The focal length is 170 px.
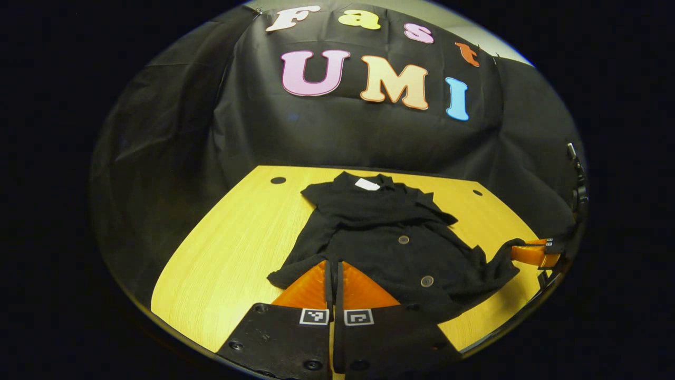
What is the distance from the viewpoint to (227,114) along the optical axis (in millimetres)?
594

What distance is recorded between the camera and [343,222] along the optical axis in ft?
0.964

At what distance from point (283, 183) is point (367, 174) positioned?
1.008ft

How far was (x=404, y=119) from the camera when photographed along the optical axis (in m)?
0.635

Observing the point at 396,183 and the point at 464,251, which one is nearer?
the point at 464,251

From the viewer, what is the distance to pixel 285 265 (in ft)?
0.712

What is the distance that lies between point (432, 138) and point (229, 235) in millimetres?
859

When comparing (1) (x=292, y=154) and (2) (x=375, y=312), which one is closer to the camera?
(2) (x=375, y=312)

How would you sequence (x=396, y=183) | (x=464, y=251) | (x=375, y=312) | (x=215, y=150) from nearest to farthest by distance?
1. (x=375, y=312)
2. (x=464, y=251)
3. (x=396, y=183)
4. (x=215, y=150)

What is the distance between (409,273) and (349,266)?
0.147 metres

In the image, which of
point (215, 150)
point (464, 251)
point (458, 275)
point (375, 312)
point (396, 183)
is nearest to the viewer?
point (375, 312)

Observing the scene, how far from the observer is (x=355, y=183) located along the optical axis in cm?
50.5

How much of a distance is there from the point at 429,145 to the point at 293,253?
0.765 metres

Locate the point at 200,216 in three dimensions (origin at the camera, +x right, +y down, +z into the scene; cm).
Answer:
(-58.9, 12.1, 53.2)

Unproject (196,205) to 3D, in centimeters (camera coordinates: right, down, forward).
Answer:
(-58.8, 6.3, 51.5)

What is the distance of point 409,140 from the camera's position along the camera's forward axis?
2.231 feet

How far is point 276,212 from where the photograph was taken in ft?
1.121

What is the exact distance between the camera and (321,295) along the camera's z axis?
85 millimetres

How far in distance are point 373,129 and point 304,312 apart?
731mm

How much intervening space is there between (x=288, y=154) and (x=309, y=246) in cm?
57.6

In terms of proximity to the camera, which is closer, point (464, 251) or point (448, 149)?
point (464, 251)

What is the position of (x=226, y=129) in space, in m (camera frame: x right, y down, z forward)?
(-0.540, -0.347, 0.631)

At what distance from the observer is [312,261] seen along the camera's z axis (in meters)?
0.201
